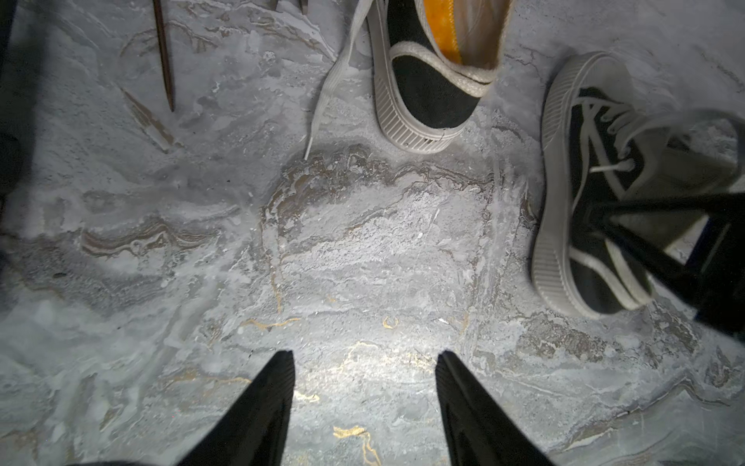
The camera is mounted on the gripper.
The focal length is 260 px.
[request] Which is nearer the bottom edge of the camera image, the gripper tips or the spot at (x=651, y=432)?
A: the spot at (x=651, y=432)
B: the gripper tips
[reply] A
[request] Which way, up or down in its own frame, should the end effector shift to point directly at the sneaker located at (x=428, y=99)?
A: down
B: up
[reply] B
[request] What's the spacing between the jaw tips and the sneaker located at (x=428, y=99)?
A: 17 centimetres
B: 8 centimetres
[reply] A
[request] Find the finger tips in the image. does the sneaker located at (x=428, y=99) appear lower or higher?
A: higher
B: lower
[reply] A
